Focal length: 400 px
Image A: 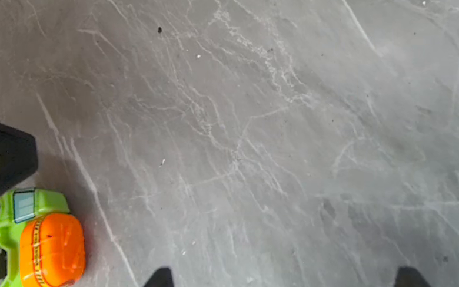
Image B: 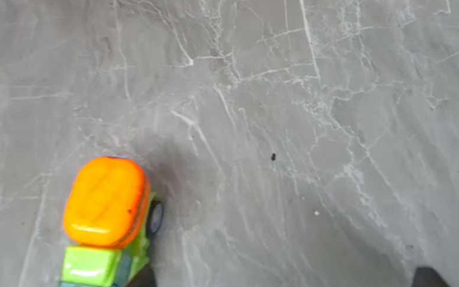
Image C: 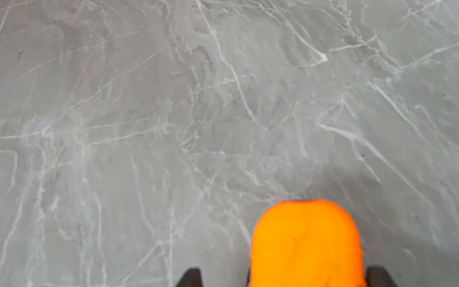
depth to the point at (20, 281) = 150 mm
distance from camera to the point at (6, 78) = 198 mm
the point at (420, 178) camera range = 124 mm
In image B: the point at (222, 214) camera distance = 185 mm
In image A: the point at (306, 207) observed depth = 174 mm
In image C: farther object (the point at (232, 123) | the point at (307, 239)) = The point at (232, 123)
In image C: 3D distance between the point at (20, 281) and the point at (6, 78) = 92 mm
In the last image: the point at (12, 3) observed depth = 226 mm
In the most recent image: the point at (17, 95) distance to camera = 191 mm
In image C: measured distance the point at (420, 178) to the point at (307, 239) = 55 mm
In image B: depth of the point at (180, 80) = 216 mm
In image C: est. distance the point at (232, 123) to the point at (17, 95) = 103 mm
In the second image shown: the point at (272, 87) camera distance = 204 mm
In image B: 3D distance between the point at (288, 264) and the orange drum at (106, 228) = 72 mm
